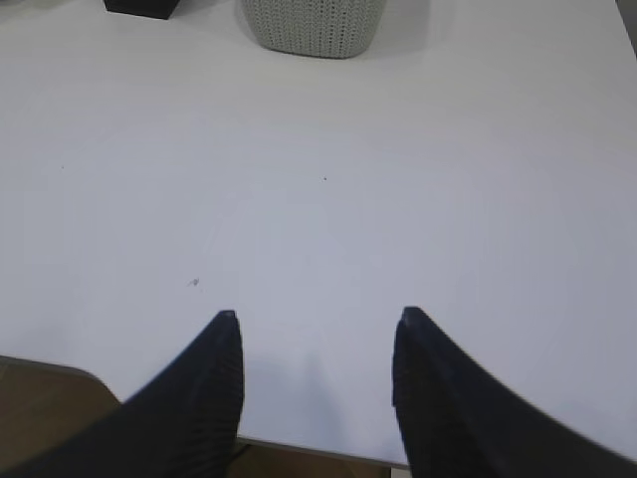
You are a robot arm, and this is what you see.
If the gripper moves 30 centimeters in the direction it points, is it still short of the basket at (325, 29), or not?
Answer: yep
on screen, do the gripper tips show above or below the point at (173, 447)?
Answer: In the picture, the gripper tips are above the point at (173, 447).
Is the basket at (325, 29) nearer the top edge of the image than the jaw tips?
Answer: Yep.
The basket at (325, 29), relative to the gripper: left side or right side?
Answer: Relative to my fingers, the basket at (325, 29) is on my right.
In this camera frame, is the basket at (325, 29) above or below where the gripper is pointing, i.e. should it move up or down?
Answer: To face the basket at (325, 29) head-on, the arm should shift in its camera frame up.
